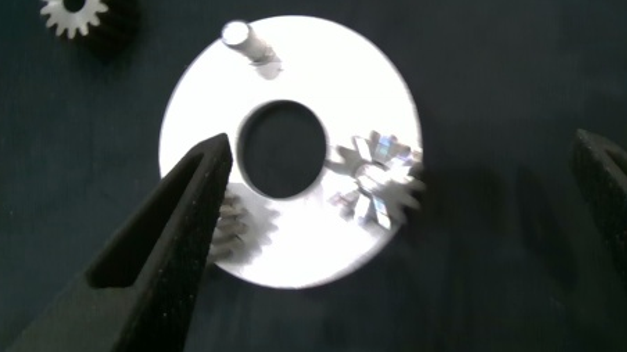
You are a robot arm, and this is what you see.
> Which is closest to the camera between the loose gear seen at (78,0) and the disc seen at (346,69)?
disc
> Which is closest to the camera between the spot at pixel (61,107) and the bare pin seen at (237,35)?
bare pin seen at (237,35)
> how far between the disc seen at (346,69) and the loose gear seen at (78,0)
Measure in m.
0.159
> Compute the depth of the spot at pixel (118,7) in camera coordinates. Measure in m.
0.257
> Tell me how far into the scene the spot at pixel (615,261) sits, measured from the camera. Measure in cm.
9.9
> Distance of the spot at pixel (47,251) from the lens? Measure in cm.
28.3
